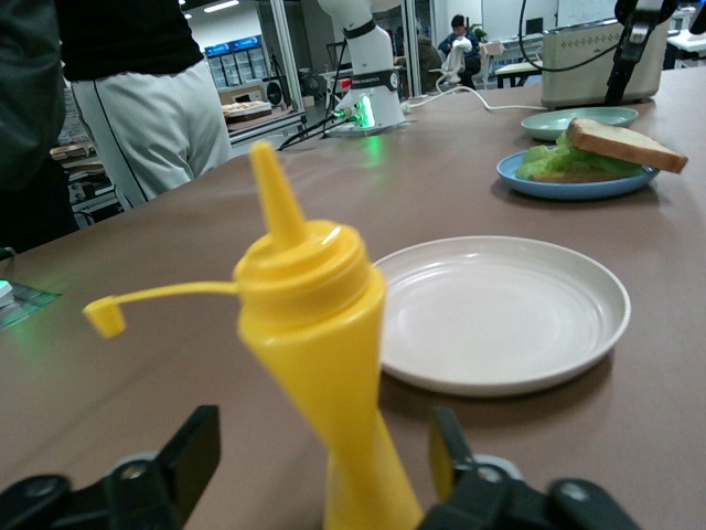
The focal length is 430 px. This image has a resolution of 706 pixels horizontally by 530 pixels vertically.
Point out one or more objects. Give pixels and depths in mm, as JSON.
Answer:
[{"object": "bottle", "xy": [314, 320], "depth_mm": 127}]

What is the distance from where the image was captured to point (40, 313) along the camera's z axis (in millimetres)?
464

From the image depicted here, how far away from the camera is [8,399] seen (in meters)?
0.331

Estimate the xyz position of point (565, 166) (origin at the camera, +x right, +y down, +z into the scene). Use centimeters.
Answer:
(26.7, -12.8, 54.1)

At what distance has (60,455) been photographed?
10.57 inches

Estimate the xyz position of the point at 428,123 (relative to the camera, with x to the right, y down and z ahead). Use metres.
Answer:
(0.196, -0.388, 1.151)

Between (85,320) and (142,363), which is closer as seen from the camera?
(142,363)

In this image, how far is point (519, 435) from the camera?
0.228 meters

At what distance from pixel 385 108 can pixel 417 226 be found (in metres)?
0.727

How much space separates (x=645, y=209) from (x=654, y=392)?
0.293 metres

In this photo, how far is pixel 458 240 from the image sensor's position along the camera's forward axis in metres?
0.400

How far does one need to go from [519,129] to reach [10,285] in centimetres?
92.7

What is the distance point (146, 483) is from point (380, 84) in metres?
1.152

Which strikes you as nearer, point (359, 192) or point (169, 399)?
point (169, 399)

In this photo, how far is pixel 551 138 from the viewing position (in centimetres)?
77.2

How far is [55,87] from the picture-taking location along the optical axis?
65.3 centimetres

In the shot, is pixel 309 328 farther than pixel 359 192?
No

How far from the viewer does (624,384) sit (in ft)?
0.811
